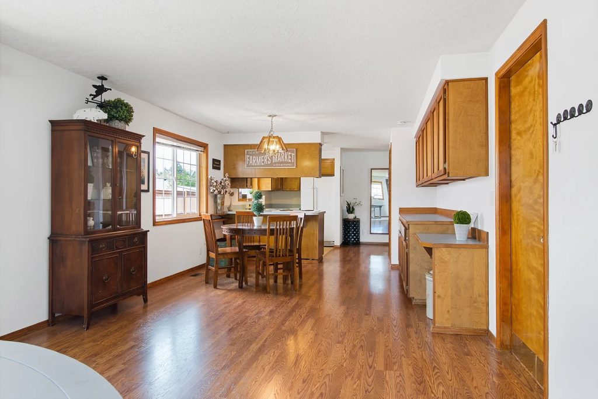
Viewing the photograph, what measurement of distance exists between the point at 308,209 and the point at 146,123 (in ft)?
15.0

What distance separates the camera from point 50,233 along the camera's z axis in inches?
141

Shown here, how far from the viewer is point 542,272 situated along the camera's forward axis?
2.38 metres

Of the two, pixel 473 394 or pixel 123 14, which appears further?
pixel 123 14

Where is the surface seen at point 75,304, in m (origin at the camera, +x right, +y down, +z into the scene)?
(-2.09, 0.98, 3.47)

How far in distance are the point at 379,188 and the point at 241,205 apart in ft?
12.9

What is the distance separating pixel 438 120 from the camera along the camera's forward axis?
3703 millimetres

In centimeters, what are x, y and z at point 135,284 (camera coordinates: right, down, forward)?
(-179, 92, 406)

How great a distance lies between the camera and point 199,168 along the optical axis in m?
6.57

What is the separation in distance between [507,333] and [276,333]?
1.87 meters

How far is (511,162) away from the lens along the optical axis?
290 cm

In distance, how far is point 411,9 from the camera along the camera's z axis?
2.52 metres

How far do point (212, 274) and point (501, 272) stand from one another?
4328 millimetres

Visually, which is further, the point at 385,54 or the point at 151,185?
the point at 151,185

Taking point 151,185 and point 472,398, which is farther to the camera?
point 151,185

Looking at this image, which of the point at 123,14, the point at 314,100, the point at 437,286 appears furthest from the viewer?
the point at 314,100

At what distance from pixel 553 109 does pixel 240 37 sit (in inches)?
88.0

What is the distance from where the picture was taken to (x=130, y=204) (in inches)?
162

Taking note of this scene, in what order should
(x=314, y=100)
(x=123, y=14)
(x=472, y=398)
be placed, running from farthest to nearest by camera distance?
(x=314, y=100) > (x=123, y=14) > (x=472, y=398)

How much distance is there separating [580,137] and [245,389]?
2280 mm

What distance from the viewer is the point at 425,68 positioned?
3666 mm

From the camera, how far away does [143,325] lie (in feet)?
11.4

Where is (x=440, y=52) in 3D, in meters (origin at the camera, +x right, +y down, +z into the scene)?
(1.25, -1.30, 3.29)
